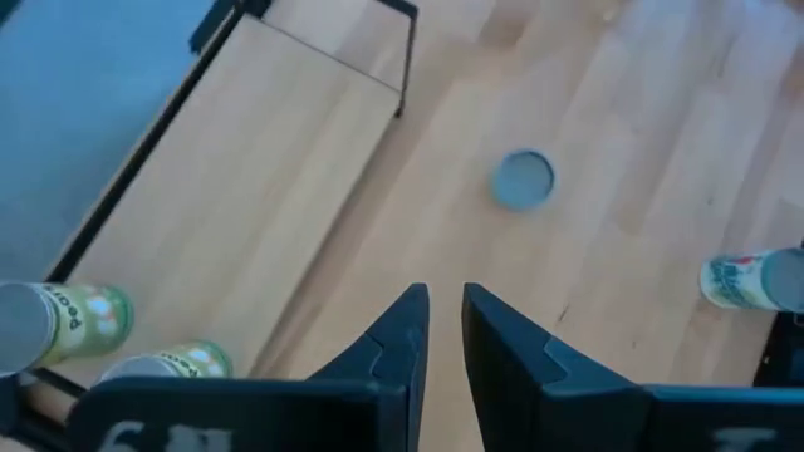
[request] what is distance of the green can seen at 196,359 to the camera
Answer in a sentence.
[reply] The camera is separated from the green can seen at 196,359 by 33.4 cm.
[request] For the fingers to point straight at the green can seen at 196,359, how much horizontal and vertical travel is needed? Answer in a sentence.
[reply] Pointing the fingers straight at the green can seen at 196,359 calls for a shift of 18.3 cm to the left and 15.9 cm down.
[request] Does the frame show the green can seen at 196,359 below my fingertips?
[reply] Yes.
